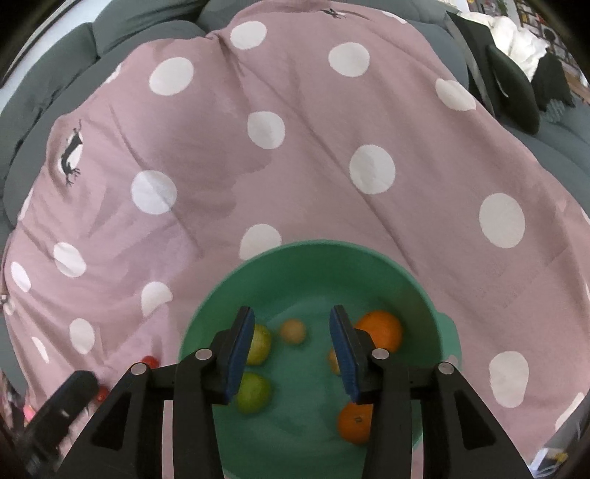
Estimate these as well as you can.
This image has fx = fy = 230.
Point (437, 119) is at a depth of 8.8 inches.
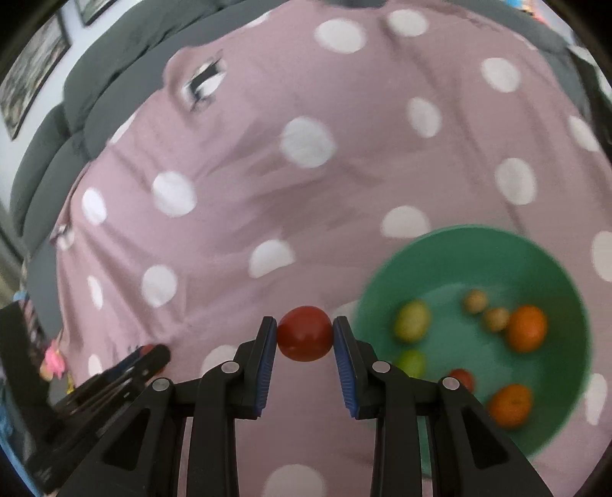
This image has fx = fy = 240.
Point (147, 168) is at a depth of 10.6 inches.
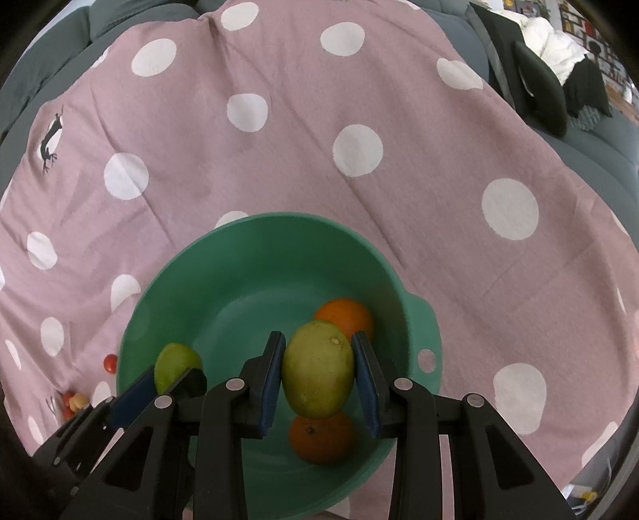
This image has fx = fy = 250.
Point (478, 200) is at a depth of 8.5 inches.
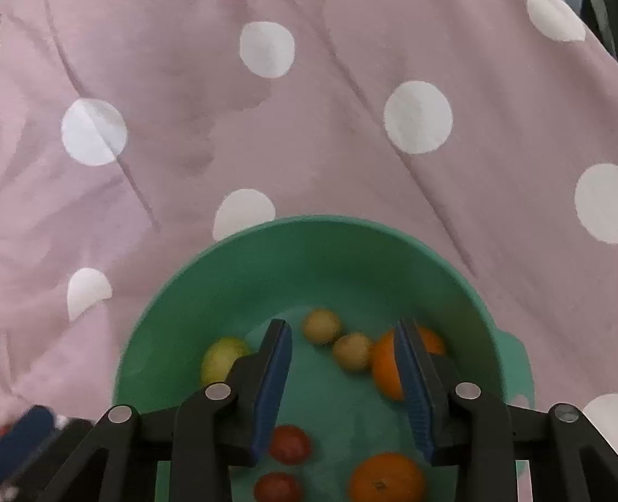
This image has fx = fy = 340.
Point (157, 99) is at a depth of 11.0 inches.
